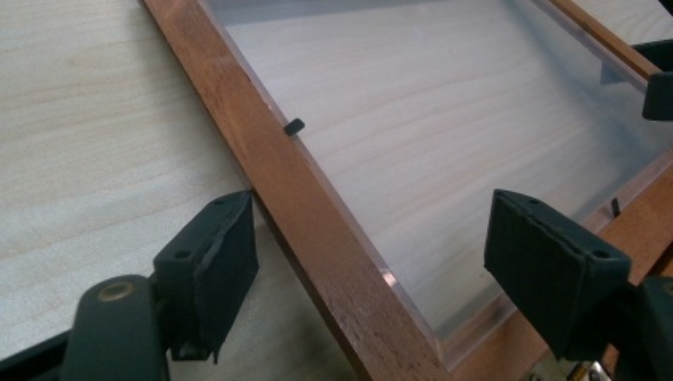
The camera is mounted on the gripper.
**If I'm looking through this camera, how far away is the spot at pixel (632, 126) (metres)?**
0.253 m

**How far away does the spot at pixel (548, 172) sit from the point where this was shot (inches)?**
7.7 in

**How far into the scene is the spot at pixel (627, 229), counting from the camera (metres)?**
0.113 m

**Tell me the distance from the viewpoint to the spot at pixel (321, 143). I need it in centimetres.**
14.8 cm

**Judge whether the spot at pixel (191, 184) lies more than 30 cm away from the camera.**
no

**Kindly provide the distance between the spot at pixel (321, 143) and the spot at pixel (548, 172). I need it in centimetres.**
13.7 cm

